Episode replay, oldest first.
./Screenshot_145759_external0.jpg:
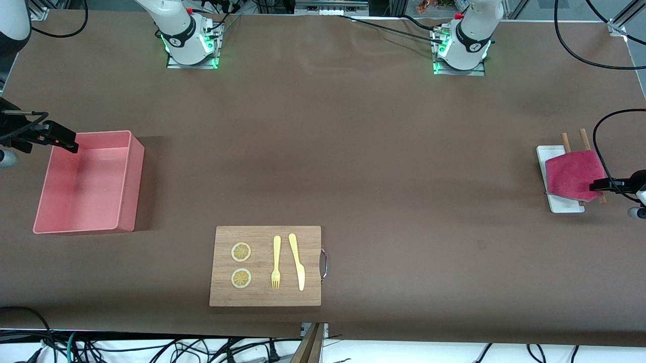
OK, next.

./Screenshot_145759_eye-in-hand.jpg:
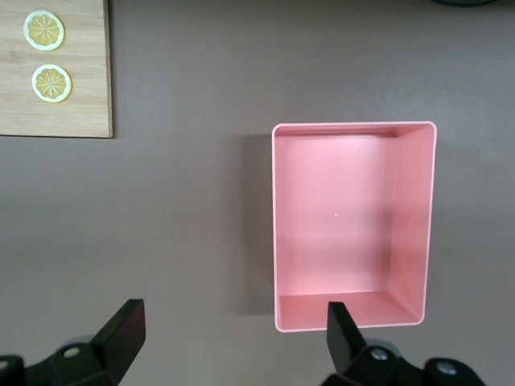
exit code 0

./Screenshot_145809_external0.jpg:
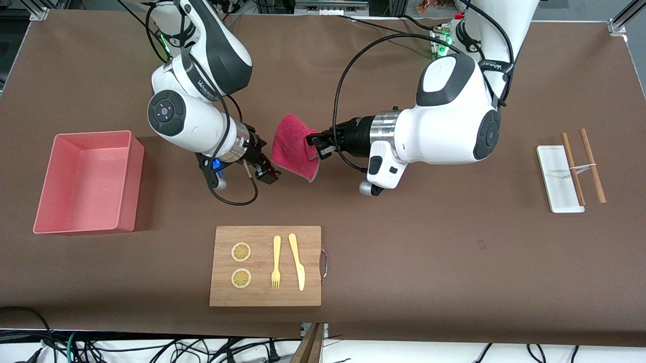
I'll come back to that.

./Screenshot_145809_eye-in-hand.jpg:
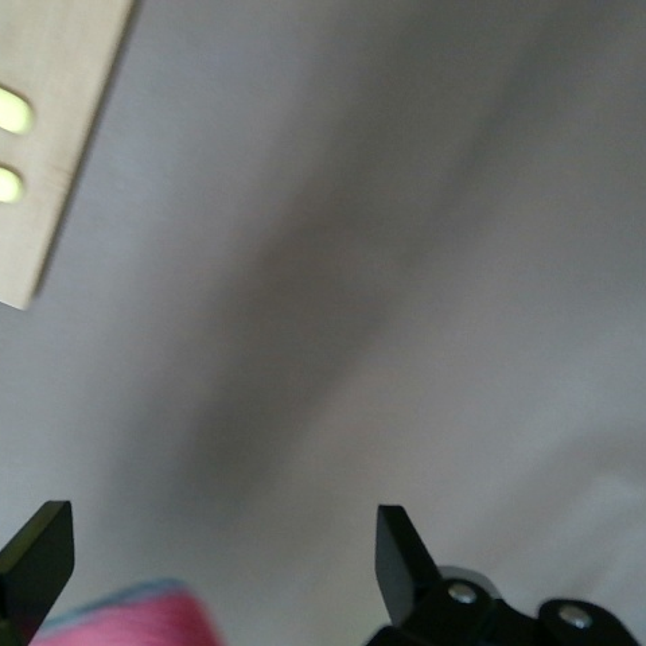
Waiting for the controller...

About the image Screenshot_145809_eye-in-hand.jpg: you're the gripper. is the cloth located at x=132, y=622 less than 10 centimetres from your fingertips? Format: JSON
{"estimate": true}
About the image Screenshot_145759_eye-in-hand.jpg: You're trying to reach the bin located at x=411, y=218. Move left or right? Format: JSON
{"estimate": "right"}
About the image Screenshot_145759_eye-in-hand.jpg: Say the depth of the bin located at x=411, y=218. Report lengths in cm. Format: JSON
{"estimate_cm": 52.0}
